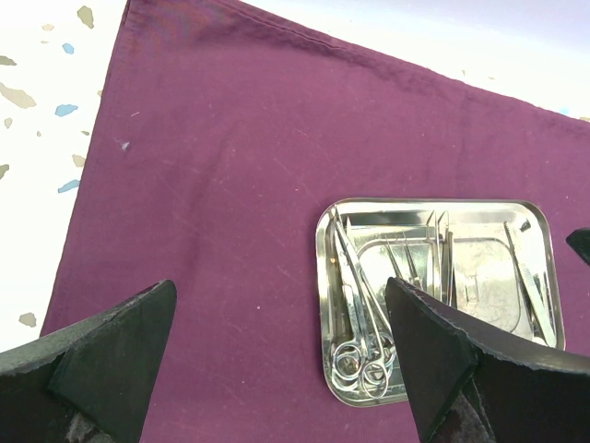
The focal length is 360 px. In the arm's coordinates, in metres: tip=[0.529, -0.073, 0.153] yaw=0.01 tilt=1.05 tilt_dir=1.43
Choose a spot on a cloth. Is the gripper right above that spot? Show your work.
Cloth: at (242, 120)
Where the gripper would land: (242, 288)
Error right in the picture: about -0.006 m
Error up in the picture: about 0.137 m
Picture right, in the arm's axes = (cos(yaw), sin(yaw)) = (cos(0.01), sin(0.01)) = (1.000, 0.010)
Picture up, in the arm's axes = (-sin(yaw), cos(yaw)) = (-0.010, 1.000)
Move = error right * picture right + error up * picture up = -0.006 * (1.000, 0.010) + 0.137 * (-0.010, 1.000) = (-0.007, 0.137) m
Target = tip + move = (0.529, -0.073) + (-0.007, 0.137) = (0.522, 0.064) m
Length of the move = sqrt((-0.007)^2 + 0.137^2) = 0.137 m
Lined up (within 0.02 m)? 0.137 >= 0.02, so no
